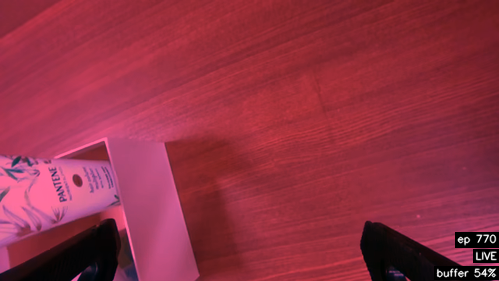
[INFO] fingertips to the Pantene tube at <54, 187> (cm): 19.4
